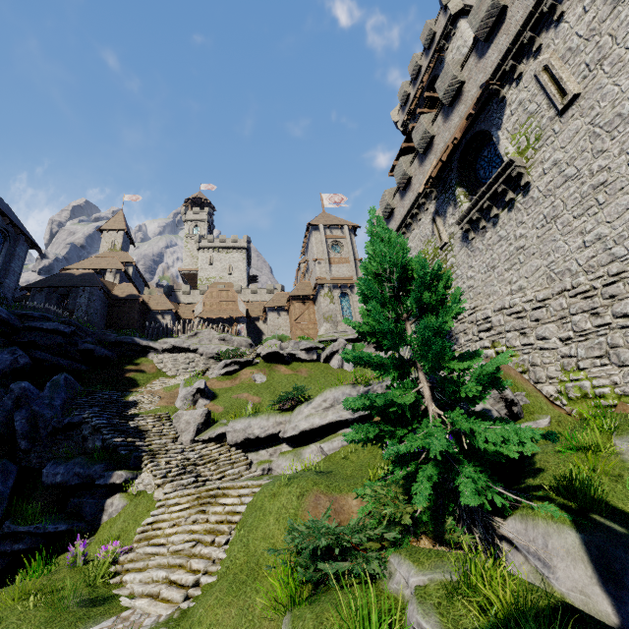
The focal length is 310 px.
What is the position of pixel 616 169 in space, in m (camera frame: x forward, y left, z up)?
(10.06, -9.67, 4.64)

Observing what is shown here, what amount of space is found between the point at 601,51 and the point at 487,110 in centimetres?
517

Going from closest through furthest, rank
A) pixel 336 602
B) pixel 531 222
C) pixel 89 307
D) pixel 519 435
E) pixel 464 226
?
pixel 336 602
pixel 519 435
pixel 531 222
pixel 464 226
pixel 89 307

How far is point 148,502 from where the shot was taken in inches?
448

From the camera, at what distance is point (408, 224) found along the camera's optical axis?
890 inches

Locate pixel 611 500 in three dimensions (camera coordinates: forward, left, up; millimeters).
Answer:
(5805, -5487, -3437)

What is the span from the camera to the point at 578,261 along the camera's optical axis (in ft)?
37.2

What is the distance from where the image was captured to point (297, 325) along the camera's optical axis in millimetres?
38656

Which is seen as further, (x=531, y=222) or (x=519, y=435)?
(x=531, y=222)

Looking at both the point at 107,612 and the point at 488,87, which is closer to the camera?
the point at 107,612

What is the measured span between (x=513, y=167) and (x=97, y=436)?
21.9 m

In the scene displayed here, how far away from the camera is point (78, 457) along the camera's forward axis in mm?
13219

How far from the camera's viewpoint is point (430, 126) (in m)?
19.1

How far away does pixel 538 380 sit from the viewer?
39.2ft

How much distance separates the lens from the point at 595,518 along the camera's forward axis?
18.0 feet

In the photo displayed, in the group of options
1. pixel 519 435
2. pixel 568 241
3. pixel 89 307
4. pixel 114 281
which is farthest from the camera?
pixel 114 281

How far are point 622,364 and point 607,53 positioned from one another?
32.8ft

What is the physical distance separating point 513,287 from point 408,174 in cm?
1140

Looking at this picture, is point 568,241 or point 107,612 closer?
point 107,612

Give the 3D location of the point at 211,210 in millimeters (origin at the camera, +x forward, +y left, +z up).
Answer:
(74688, 24390, 24624)

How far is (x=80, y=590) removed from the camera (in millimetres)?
7367

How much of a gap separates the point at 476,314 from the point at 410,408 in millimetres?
10713

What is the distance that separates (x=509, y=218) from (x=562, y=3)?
7.60 m
